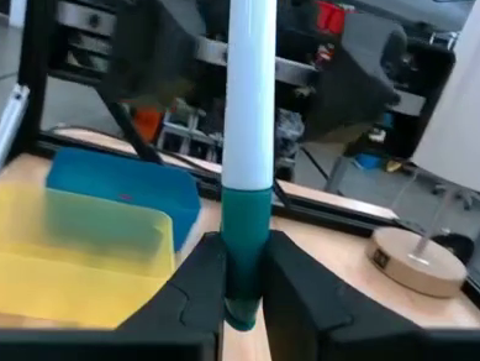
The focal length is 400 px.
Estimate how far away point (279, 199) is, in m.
0.693
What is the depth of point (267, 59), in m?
0.077
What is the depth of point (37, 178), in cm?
57.2
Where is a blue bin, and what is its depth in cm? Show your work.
Pixel: (131, 182)
Edges: (59, 151), (195, 218)
Apparent size = sqrt((195 - 59)^2 + (218 - 151)^2) = 152 px
Actual size ≈ 20.0 cm
Distance = focal length * actual size / apparent size = 400 * 20.0 / 152 = 52.6 cm
